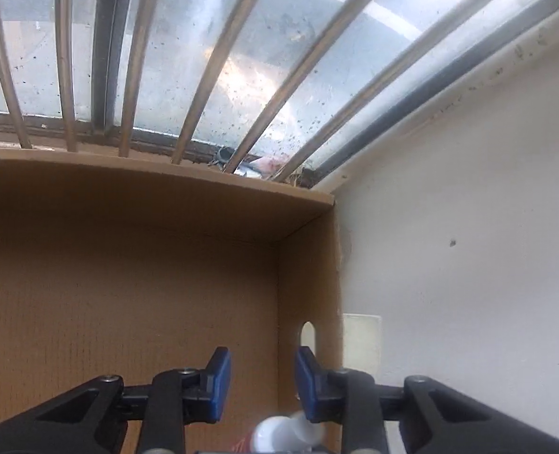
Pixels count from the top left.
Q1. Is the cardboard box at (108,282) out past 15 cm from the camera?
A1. yes

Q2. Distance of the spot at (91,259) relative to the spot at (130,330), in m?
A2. About 0.080 m, straight-line.

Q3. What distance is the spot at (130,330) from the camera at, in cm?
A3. 30.5 cm, roughly.

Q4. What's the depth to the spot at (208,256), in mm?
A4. The depth is 362 mm.

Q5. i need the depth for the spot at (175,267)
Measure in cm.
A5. Close to 34.3 cm.

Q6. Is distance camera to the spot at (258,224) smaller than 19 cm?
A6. no

